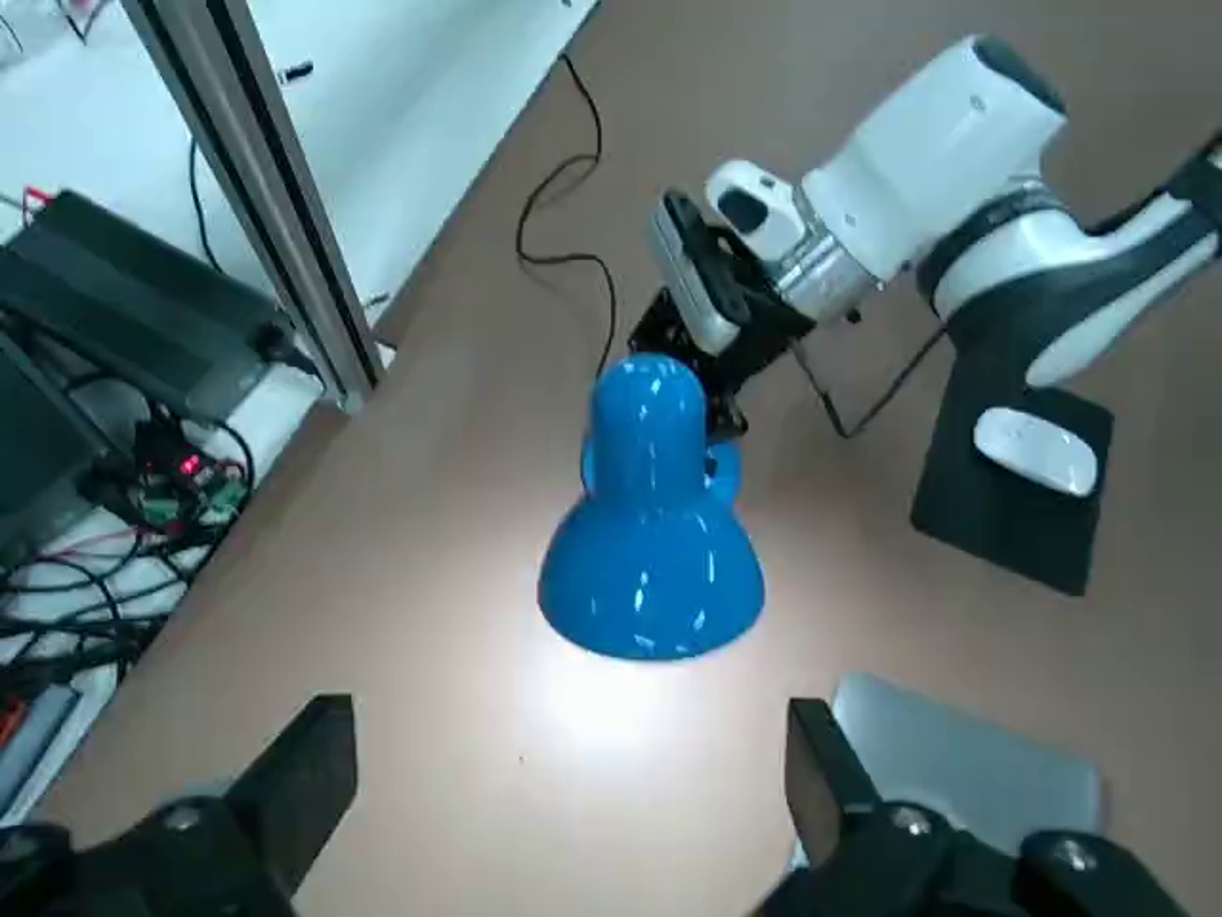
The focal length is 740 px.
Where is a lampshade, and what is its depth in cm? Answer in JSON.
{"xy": [650, 516], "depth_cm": 32.7}
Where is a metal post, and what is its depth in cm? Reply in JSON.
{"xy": [270, 193], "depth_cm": 43.0}
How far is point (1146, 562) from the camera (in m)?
0.661
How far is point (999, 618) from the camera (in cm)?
63.0
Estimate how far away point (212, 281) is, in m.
0.645
